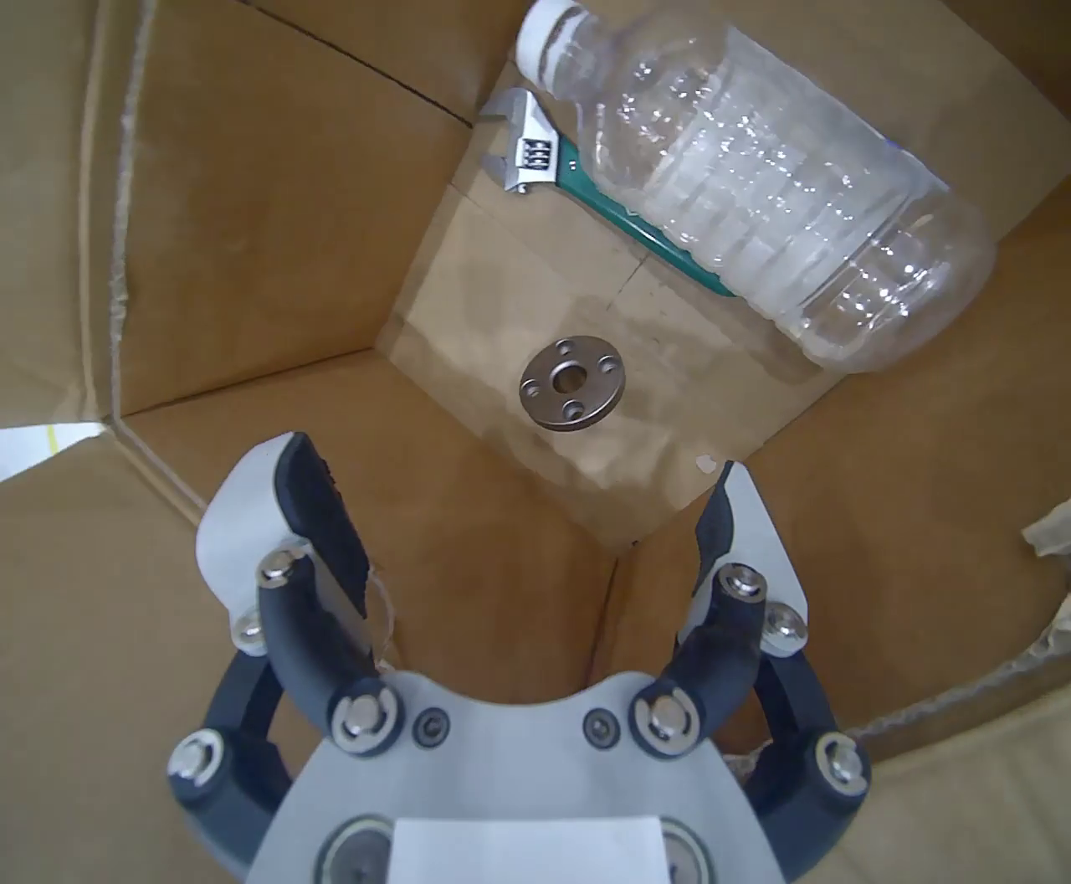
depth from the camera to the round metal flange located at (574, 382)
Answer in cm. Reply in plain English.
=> The round metal flange located at (574, 382) appears at a camera distance of 23.8 cm.
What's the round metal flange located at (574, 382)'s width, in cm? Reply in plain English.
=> Width-wise, the round metal flange located at (574, 382) comes in at 6.3 cm.
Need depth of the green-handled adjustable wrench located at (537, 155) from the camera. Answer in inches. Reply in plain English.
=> The range from the camera to the green-handled adjustable wrench located at (537, 155) is 7.6 in.
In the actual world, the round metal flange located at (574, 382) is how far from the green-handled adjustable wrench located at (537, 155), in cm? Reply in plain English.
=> Measured point to point, the round metal flange located at (574, 382) and the green-handled adjustable wrench located at (537, 155) are 11.8 cm apart.
